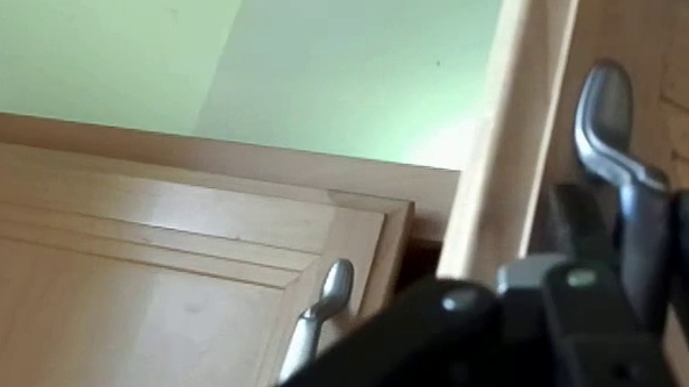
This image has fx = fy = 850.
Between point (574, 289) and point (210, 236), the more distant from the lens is point (210, 236).
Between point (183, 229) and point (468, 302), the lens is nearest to point (468, 302).
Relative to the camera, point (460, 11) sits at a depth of 87.4 cm.
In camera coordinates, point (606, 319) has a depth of 11.4 cm.
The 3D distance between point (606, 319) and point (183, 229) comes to 38.7 cm.
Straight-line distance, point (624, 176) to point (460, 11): 74.3 cm.
